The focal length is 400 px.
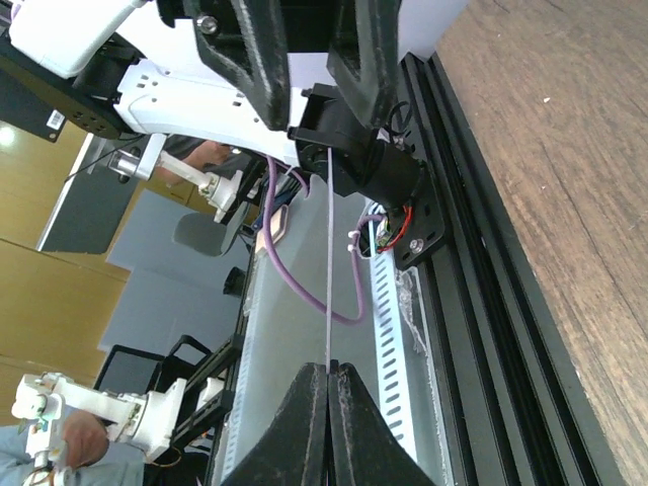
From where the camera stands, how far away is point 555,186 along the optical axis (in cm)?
28.9

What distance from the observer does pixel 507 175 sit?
0.336m

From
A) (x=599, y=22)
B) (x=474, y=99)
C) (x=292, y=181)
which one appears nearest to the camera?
(x=599, y=22)

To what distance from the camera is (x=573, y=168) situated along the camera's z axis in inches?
11.09

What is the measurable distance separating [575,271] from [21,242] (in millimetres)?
3477

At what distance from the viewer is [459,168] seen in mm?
405

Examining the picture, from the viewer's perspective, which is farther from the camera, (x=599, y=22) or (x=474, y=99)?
(x=474, y=99)

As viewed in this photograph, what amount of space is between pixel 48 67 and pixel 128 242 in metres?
3.218

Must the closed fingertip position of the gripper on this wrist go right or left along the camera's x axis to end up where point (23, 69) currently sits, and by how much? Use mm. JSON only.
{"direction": "left", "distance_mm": 269}

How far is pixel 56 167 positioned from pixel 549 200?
135.49 inches

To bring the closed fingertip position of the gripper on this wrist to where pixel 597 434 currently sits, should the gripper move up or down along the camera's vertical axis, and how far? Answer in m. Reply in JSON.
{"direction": "down", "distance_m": 0.067}

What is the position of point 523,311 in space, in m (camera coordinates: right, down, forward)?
(0.143, 0.049, 0.278)

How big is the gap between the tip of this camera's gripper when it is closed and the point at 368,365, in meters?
0.315

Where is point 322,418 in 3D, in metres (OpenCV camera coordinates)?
(0.000, 0.030, 0.067)

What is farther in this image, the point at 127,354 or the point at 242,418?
the point at 127,354

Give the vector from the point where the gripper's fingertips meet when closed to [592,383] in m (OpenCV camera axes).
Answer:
(0.149, 0.044, 0.122)

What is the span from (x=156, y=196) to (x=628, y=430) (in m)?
3.651

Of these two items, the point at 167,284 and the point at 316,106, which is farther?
the point at 167,284

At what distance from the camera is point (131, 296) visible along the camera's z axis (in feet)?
10.347

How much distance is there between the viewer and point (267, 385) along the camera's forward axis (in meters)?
0.584

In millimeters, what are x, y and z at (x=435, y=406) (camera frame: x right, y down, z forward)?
(87, 126, 301)

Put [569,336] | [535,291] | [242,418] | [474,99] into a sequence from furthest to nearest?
[242,418]
[474,99]
[535,291]
[569,336]

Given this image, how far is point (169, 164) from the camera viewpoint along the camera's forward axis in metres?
1.292

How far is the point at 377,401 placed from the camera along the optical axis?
361mm

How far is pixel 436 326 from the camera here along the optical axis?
33.3 centimetres

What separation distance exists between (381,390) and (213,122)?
30.1 cm

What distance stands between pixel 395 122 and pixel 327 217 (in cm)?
18.1
